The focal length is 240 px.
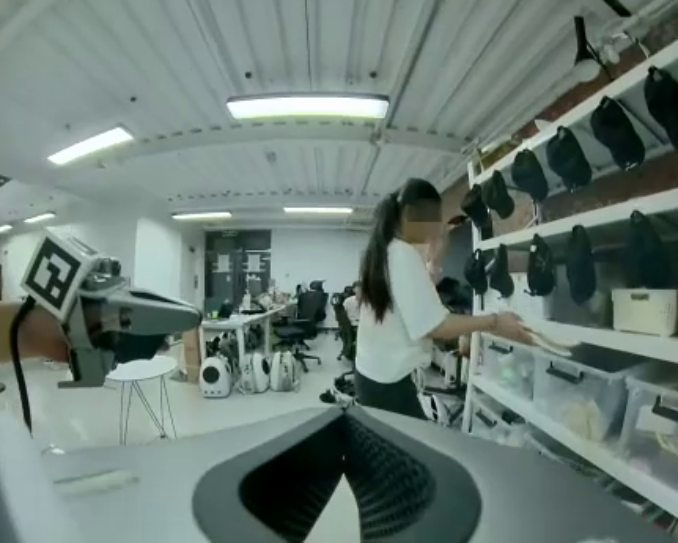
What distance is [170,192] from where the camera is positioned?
3.862m

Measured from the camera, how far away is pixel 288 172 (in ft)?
11.269

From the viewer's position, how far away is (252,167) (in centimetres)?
323.2

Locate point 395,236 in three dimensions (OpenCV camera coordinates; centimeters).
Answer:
(19.0, -11.8, 78.4)

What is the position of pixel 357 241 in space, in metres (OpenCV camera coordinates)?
(0.367, -0.587, 4.605)

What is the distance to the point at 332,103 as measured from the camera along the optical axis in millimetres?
1509

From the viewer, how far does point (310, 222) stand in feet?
14.695

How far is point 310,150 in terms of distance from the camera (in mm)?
2823

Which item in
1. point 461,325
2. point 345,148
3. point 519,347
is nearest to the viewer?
point 461,325

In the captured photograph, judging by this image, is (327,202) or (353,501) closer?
(353,501)

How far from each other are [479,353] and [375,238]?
1113mm

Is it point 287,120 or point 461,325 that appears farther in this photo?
point 287,120

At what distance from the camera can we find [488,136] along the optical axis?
1.777 m

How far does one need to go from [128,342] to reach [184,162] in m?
3.654

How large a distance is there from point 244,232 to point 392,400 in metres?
4.551

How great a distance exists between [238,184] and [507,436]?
457.7cm

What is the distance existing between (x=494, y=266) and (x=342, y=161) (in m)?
2.624

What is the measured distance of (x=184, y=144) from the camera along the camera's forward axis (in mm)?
2253

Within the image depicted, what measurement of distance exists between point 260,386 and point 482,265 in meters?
2.365

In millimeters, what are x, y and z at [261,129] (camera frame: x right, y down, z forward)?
(-813, -1505, 2280)

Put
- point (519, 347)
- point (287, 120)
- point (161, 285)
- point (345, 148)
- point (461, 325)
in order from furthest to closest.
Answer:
1. point (161, 285)
2. point (345, 148)
3. point (287, 120)
4. point (519, 347)
5. point (461, 325)

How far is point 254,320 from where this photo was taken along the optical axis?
2.862 metres

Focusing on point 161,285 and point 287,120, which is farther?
point 161,285
